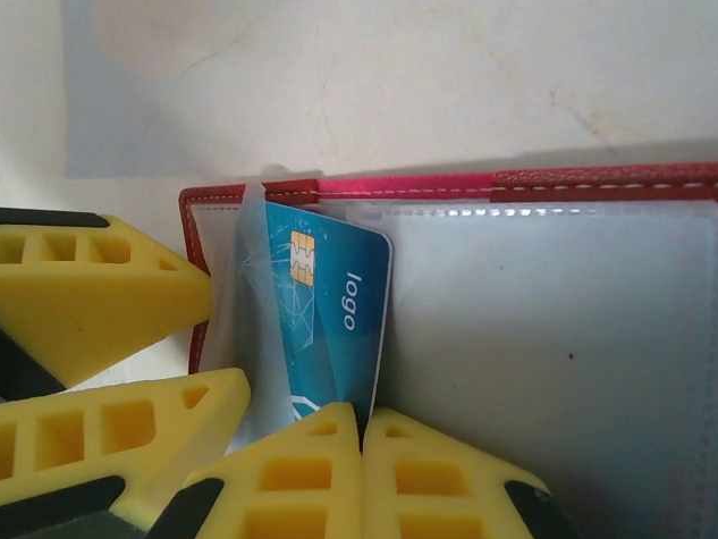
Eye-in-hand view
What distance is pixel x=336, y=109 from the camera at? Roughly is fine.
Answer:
4 inches
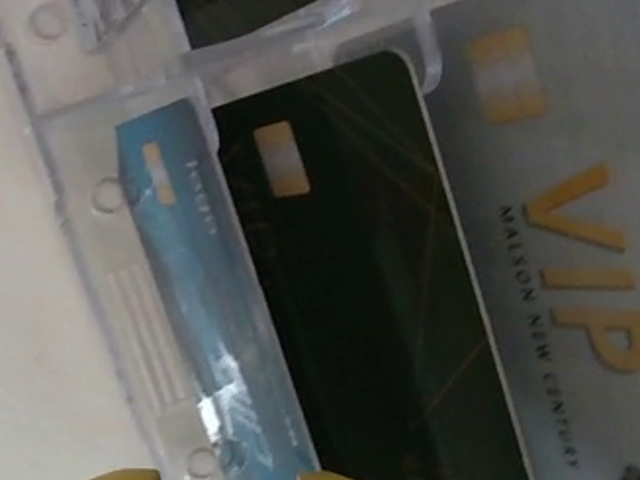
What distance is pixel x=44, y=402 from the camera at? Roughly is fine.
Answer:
6 inches
